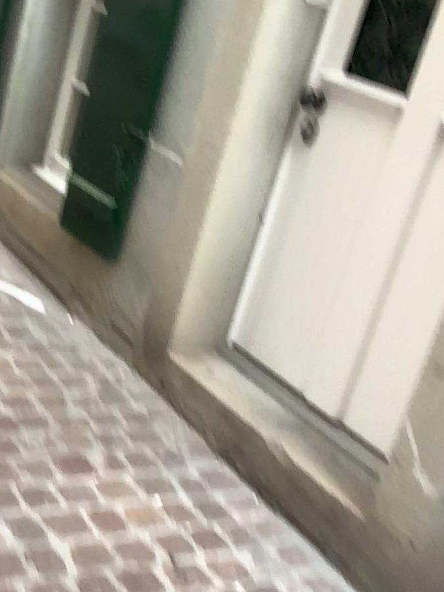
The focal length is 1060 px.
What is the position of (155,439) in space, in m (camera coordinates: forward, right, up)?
(2.81, -0.18, -0.38)

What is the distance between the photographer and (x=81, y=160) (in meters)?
3.39

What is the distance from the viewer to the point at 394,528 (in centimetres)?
234

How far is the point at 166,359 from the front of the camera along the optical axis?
121 inches

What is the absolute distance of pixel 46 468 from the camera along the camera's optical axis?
2.50 m

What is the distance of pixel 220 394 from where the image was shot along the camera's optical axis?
9.47 feet

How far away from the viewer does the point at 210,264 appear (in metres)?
3.04

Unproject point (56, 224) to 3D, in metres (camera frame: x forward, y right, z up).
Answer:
(3.70, -0.57, 0.24)

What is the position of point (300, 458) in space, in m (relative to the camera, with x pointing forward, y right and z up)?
(2.65, 0.20, -0.41)

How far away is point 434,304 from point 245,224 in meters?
0.71

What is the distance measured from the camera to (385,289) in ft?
8.88

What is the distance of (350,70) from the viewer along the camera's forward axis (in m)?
2.88

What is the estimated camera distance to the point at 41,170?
13.2 ft
